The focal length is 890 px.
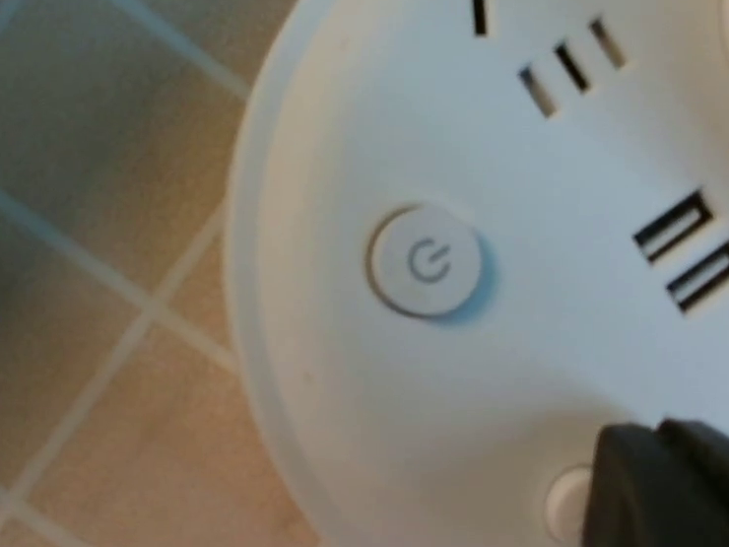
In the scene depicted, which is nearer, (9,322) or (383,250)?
(383,250)

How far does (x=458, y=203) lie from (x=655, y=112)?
3.2 cm

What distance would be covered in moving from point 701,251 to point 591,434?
0.031 meters

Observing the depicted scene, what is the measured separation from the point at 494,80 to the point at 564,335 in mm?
37

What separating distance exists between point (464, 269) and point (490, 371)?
0.049 feet

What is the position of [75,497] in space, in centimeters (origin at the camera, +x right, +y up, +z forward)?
(-4.7, -3.7, 14.5)

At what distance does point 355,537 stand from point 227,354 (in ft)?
0.131

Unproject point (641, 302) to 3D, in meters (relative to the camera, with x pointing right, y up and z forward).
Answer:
(0.039, -0.004, 0.129)

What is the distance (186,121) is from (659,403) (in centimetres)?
8.6

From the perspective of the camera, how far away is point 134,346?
146mm

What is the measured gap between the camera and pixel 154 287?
0.482ft

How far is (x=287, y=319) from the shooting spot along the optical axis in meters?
0.122

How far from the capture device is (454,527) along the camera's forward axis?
125mm

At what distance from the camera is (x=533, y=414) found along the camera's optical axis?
12.6 centimetres

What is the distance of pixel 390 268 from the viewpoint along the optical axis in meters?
0.121

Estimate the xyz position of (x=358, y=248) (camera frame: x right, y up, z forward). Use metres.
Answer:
(-0.001, 0.003, 0.122)

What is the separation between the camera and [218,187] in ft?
0.488

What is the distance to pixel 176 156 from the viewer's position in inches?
5.81

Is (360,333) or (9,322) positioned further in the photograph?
(9,322)

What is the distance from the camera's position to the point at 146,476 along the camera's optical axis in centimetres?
14.7
